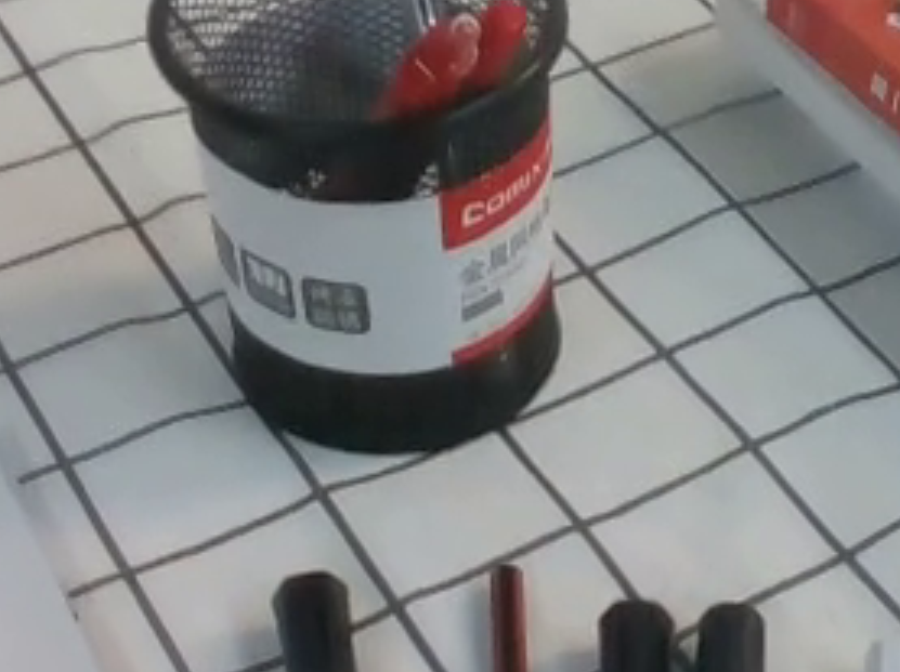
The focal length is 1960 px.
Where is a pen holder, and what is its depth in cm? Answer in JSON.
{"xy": [385, 245], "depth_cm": 42.5}
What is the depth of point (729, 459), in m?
0.472
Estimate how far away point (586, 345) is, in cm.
49.9
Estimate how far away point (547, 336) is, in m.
0.482
